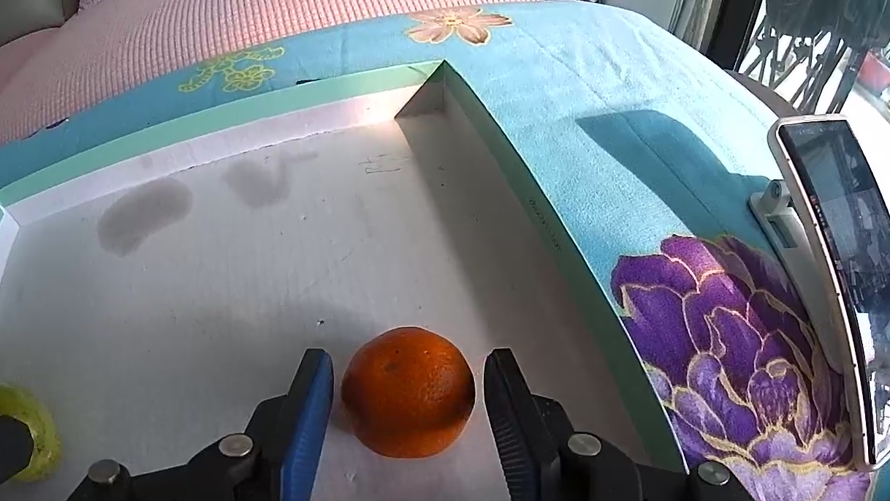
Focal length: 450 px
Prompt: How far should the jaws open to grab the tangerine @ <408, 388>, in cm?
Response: Around 3.6 cm

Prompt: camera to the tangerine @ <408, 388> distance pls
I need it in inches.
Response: Around 4.4 in

